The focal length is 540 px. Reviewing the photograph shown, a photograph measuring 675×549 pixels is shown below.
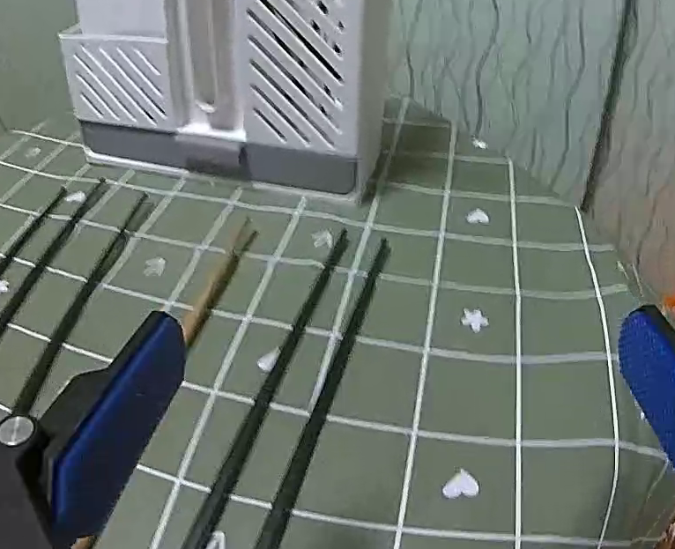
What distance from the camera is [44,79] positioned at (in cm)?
84.0

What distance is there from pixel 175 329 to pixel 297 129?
0.836 feet

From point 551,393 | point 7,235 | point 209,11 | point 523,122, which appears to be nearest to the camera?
point 551,393

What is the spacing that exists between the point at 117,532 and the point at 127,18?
1.073 feet

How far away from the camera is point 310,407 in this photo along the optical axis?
253 mm

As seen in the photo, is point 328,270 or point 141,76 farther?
point 141,76

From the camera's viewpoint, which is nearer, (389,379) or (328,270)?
(389,379)

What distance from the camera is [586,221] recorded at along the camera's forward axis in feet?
1.15

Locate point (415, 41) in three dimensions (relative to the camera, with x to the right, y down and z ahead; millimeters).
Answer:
(94, -287, 623)

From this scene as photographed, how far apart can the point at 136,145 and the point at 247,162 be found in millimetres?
97

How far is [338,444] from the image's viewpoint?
239mm

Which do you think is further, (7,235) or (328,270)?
(7,235)

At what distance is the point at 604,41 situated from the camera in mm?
511

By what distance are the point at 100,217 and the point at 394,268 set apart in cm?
20.7

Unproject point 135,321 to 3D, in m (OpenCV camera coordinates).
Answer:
(-0.114, 0.030, 0.292)

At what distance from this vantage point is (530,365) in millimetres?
265

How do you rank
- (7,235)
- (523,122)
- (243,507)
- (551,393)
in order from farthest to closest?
(523,122), (7,235), (551,393), (243,507)

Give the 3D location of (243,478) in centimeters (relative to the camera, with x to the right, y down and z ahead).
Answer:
(-4.3, 9.1, 22.7)

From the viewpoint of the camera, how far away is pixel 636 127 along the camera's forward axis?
0.54m

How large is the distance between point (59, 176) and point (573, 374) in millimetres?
399

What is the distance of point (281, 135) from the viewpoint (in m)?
0.35

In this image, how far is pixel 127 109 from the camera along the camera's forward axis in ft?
1.21

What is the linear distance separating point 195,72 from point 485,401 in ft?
0.88
